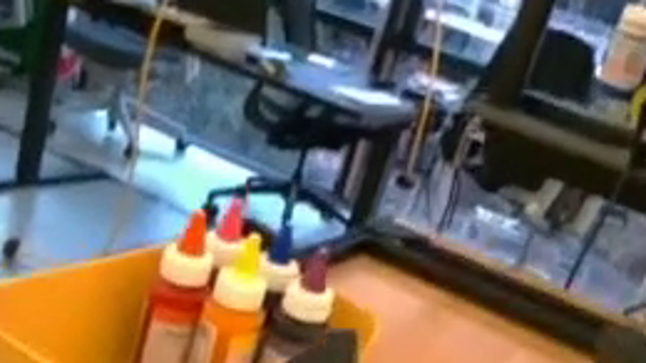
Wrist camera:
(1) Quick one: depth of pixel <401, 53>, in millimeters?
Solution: I'd say 3620 mm.
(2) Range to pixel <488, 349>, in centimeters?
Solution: Its depth is about 70.0 cm.
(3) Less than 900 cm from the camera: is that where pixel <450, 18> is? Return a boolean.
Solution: True
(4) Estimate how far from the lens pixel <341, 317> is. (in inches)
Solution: 19.8 in, roughly.
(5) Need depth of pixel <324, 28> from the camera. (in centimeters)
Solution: I'd estimate 376.0 cm.
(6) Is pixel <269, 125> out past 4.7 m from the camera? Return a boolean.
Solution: False
